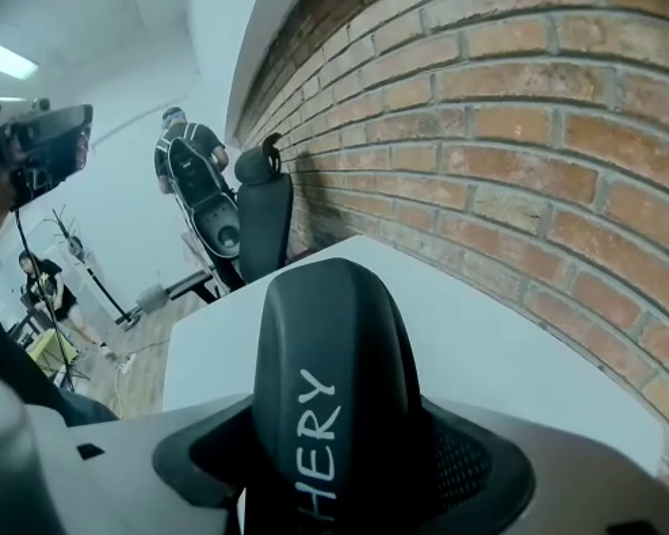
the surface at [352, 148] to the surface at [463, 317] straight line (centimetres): 47.9
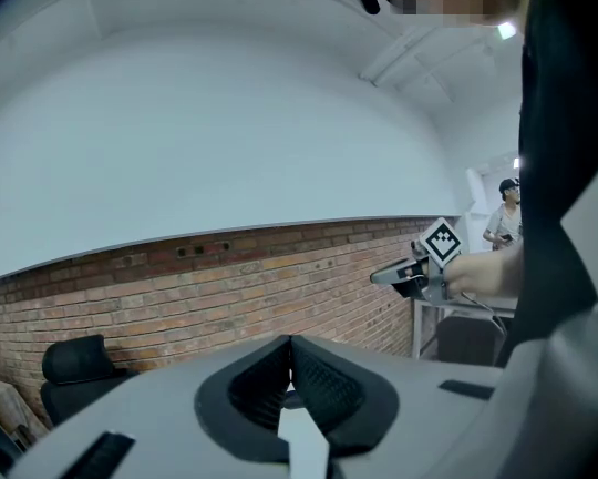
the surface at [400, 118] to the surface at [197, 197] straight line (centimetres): 202.0
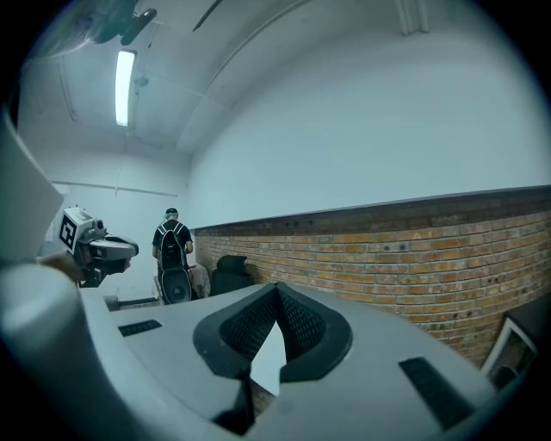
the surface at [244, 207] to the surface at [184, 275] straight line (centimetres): 125.1
